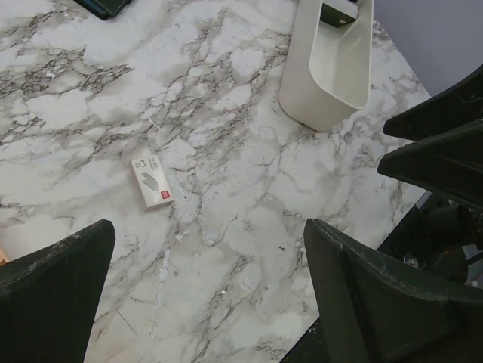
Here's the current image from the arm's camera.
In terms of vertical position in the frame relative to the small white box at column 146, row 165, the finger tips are further down.
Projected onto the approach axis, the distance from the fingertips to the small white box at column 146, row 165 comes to 16 centimeters.
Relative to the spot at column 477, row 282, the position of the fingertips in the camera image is higher.
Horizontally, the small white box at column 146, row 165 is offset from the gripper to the left.
